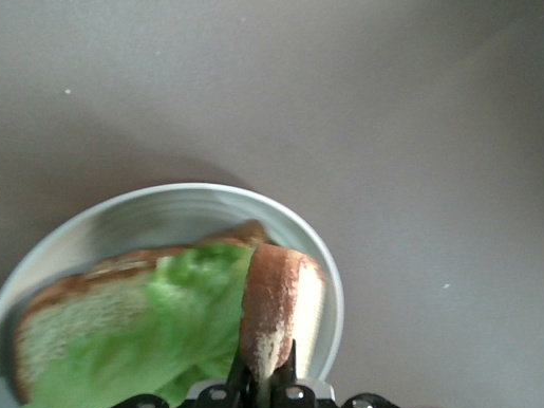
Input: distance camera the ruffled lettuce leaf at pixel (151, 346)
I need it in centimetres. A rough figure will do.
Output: 20
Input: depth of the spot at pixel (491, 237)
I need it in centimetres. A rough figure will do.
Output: 34
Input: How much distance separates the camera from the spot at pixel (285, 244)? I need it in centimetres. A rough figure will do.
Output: 26
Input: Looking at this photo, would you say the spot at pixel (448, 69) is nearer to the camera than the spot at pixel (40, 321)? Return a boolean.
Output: False
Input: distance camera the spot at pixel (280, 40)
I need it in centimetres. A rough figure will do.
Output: 24
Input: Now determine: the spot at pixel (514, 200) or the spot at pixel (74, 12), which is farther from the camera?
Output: spot at pixel (514, 200)
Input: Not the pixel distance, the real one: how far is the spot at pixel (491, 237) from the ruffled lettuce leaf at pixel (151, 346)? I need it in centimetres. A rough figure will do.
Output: 29
